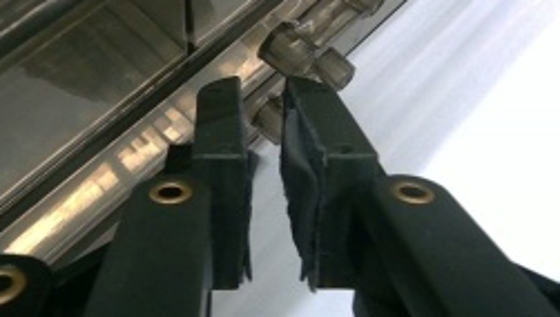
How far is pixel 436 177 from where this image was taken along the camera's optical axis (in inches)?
6.44

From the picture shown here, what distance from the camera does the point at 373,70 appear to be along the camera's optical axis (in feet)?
0.574

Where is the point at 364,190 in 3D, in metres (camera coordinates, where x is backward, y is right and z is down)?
(-0.082, 0.014, 0.005)

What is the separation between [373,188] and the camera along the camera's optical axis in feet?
0.266

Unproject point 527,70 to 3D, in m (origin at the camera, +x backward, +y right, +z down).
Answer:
(-0.183, 0.088, -0.032)

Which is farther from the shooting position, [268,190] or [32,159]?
[268,190]

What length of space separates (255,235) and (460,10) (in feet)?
0.384

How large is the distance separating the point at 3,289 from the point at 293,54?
0.067m

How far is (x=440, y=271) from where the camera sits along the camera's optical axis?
64mm

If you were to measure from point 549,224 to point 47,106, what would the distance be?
0.156m

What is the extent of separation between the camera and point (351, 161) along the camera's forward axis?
0.083 meters

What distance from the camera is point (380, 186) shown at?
8.1 centimetres

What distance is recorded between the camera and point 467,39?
184mm

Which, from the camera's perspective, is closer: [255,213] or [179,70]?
[179,70]

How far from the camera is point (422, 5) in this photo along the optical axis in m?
0.188

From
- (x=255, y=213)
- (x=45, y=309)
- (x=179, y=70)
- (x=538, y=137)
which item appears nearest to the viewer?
(x=45, y=309)

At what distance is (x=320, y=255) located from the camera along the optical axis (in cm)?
8.7

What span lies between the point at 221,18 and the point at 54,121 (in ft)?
0.101

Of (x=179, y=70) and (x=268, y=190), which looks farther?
(x=268, y=190)

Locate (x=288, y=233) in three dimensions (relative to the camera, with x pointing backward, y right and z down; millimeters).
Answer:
(-150, 2, 23)

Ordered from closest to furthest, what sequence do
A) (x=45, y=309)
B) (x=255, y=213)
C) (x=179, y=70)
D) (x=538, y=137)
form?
1. (x=45, y=309)
2. (x=179, y=70)
3. (x=255, y=213)
4. (x=538, y=137)

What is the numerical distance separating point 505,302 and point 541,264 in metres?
0.113

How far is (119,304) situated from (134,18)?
35 millimetres
